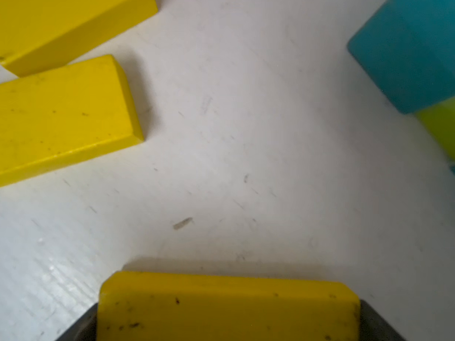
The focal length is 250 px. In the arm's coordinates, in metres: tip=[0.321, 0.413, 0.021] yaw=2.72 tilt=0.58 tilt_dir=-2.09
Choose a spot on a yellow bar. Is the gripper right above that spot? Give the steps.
Yellow bar: pixel (226, 333)
Where the gripper would land: (230, 315)
Gap right in the image ≈ -0.002 m
Gap up in the image ≈ 0.001 m
Image right, in the arm's axes = (cos(yaw), sin(yaw)) = (cos(2.72), sin(2.72)) = (-0.912, 0.409)
Image up, in the arm's axes = (-sin(yaw), cos(yaw)) = (-0.409, -0.912)
Move = gap right × image right + gap up × image up = -0.002 × (-0.912, 0.409) + 0.001 × (-0.409, -0.912) = (0.001, -0.002) m
Target = tip + move = (0.321, 0.413) + (0.001, -0.002) = (0.322, 0.411) m
Distance to move = √(0.001² + (-0.002)²) = 0.002 m
Lined up (within 0.02 m)? 0.002 < 0.02, so yes
